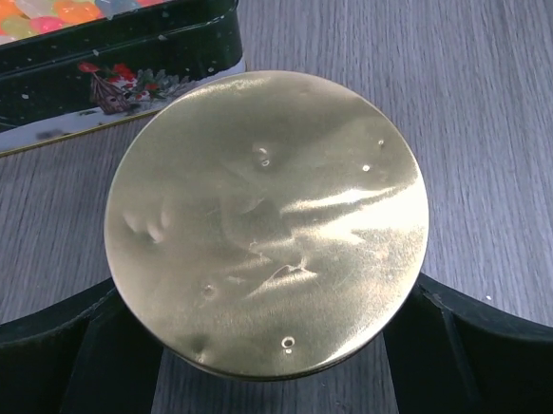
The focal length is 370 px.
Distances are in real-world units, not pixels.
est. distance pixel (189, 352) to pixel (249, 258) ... 2.4 cm
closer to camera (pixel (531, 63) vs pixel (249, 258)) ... pixel (249, 258)
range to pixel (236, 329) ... 7.9 cm
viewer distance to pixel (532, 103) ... 17.9 cm
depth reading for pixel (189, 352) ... 7.8 cm
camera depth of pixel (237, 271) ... 8.4 cm
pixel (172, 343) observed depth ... 7.9 cm
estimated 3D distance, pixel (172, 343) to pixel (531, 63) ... 21.3 cm
